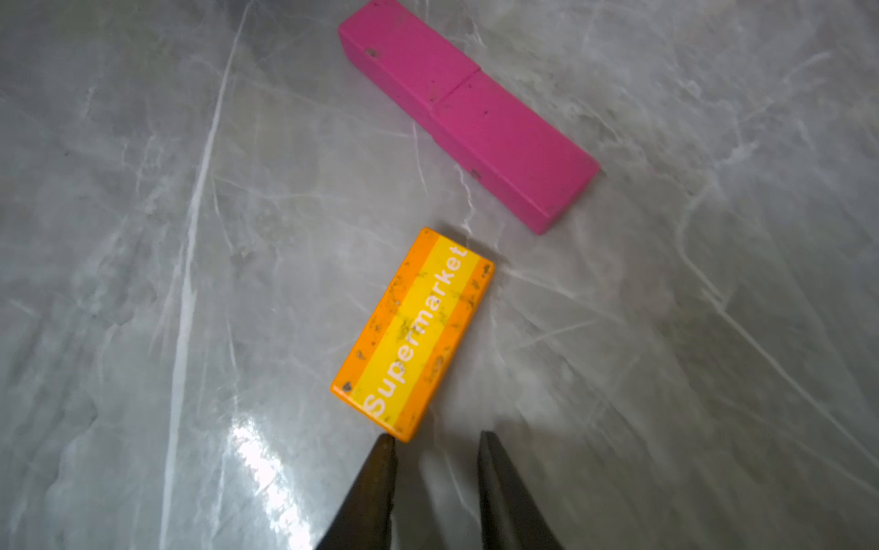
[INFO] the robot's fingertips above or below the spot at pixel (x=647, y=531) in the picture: above
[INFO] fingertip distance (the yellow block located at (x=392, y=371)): 1.1 in
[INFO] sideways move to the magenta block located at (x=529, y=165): right 1.3 in
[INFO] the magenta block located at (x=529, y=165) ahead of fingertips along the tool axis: 2.0 in
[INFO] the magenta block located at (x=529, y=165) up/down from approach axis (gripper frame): up 2.8 in
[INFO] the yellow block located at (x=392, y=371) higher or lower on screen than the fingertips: higher
